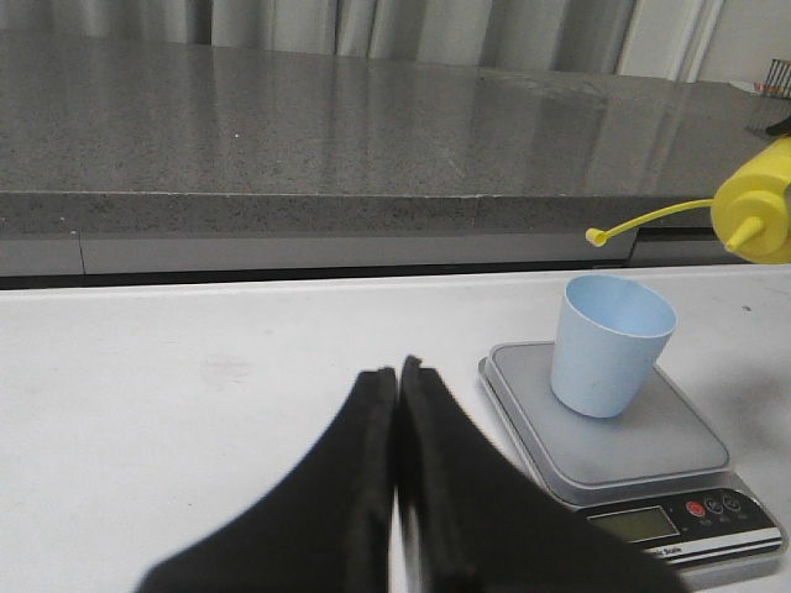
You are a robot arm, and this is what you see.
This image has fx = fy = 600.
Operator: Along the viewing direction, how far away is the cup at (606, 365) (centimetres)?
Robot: Maybe 40 cm.
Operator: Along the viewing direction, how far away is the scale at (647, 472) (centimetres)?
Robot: Maybe 40 cm.
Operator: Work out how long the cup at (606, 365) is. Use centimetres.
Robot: Approximately 10 cm.
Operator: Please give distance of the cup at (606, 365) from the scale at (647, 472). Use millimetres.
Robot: About 75 mm apart.
